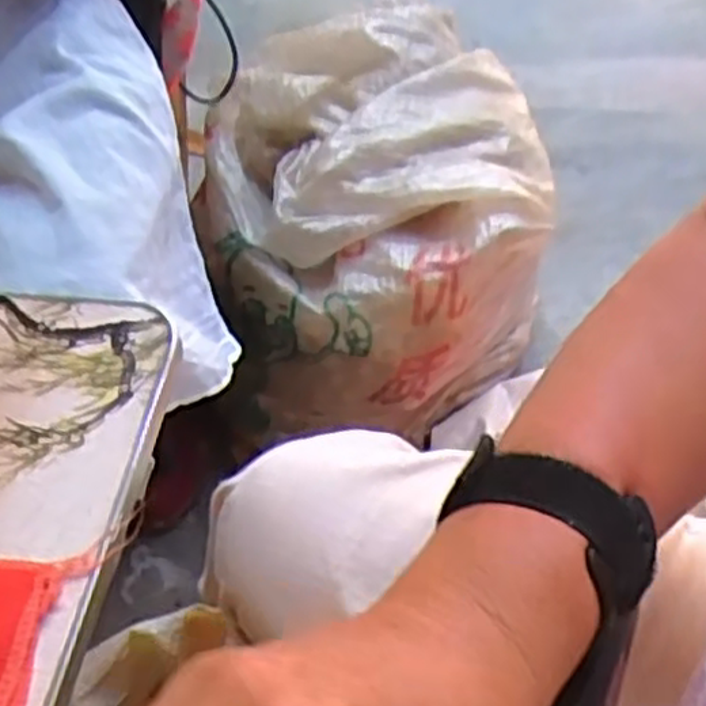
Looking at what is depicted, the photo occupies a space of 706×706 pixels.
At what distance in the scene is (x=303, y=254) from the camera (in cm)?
76.1

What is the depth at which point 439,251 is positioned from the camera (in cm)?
73.9

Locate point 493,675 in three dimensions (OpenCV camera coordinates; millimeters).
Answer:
(34, 78, 216)

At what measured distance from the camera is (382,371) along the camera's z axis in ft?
2.58

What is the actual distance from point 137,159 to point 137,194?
0.090 ft

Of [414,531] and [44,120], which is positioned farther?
[44,120]

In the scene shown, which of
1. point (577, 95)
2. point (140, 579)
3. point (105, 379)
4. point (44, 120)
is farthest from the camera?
point (577, 95)

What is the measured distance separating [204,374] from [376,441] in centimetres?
19.4

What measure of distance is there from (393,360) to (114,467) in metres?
0.40

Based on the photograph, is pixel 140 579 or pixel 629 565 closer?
pixel 629 565

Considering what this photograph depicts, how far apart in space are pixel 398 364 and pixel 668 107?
83.3cm

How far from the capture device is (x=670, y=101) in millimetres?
1361

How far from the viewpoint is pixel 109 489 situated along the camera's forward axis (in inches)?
15.63

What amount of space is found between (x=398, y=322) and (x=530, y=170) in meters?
0.22

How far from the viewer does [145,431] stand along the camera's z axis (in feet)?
1.36

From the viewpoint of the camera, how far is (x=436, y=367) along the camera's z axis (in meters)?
0.79

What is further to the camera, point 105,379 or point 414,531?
point 105,379

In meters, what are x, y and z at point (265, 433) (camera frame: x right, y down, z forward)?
(-0.085, 0.079, 0.876)

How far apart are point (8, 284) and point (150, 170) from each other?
0.13 meters

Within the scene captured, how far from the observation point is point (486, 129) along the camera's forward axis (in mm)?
809

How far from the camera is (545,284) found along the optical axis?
109.8 centimetres

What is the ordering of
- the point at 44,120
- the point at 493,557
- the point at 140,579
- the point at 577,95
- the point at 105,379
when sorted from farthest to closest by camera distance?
the point at 577,95 → the point at 140,579 → the point at 44,120 → the point at 105,379 → the point at 493,557

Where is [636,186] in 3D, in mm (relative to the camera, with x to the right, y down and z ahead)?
(385, -226, 1184)
